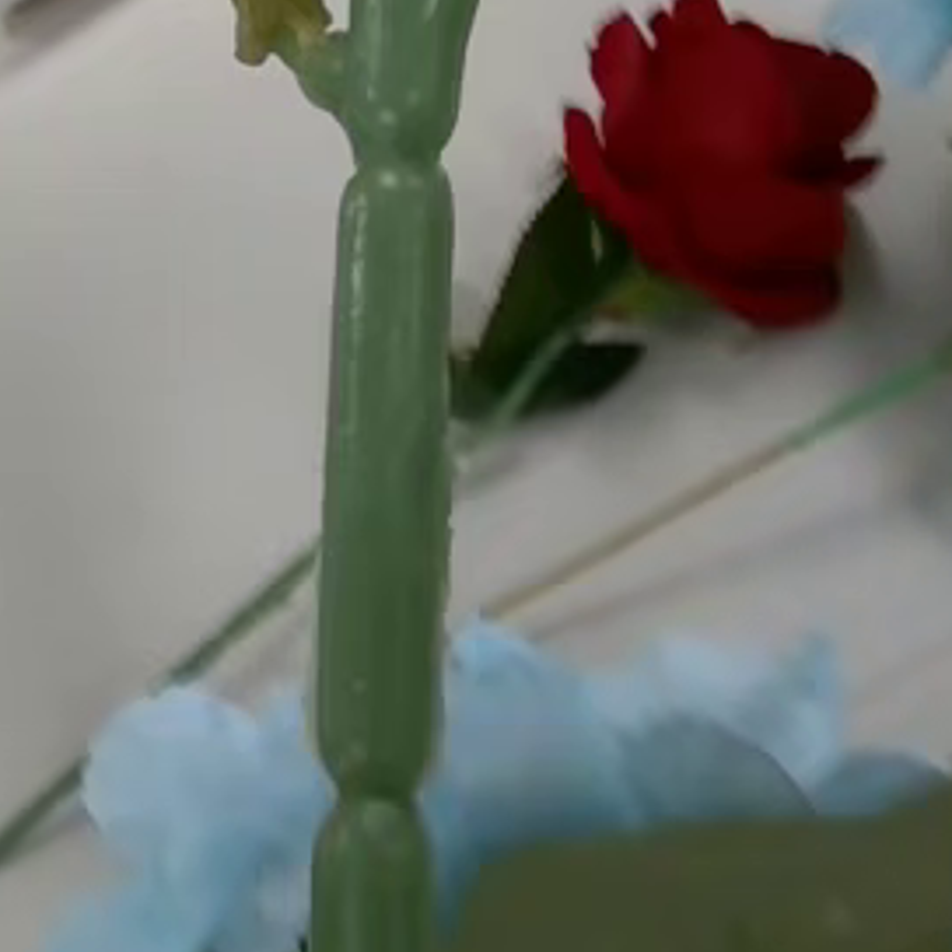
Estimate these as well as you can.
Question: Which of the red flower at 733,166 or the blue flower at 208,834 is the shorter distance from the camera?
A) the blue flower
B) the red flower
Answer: A

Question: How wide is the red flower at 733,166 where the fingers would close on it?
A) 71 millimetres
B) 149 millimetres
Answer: A

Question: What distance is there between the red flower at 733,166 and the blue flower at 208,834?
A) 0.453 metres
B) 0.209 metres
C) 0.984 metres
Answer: B

